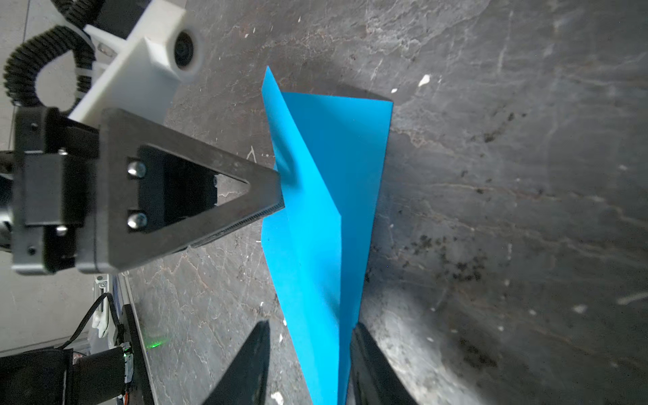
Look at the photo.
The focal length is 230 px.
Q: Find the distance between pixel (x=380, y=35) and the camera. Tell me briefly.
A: Roughly 14.3cm.
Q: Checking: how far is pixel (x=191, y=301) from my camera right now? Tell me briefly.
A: Its depth is about 26.5cm.
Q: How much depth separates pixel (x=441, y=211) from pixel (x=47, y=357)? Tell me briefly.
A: About 17.5cm further away.
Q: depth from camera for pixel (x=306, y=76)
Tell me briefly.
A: The camera is 18.2cm from pixel (x=306, y=76).
